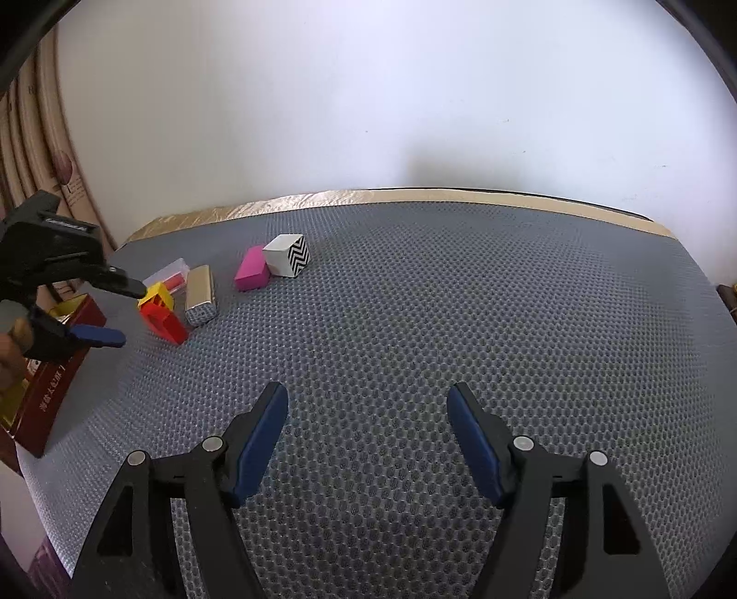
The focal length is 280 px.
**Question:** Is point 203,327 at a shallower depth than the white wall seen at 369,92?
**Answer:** Yes

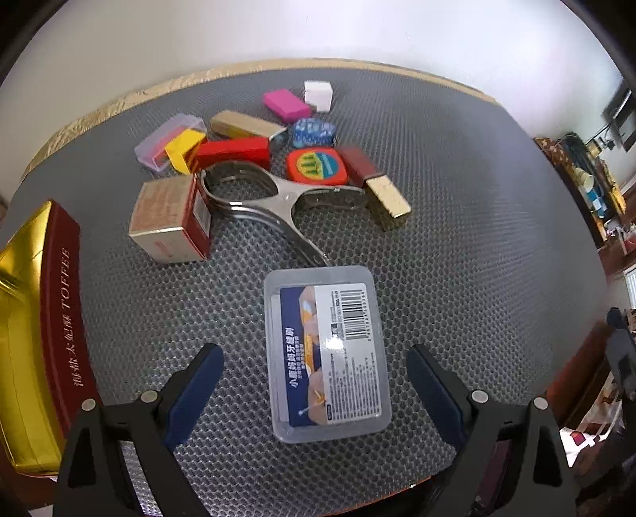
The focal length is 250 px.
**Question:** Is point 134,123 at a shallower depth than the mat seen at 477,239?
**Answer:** No

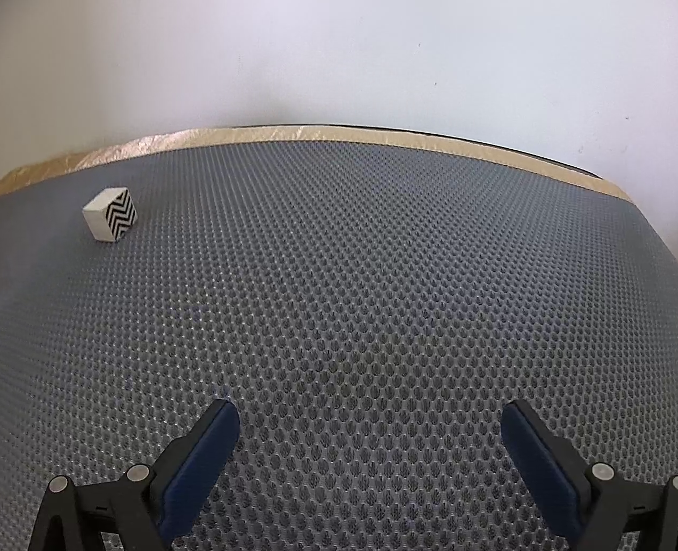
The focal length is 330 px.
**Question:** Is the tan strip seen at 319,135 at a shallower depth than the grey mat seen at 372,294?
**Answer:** No

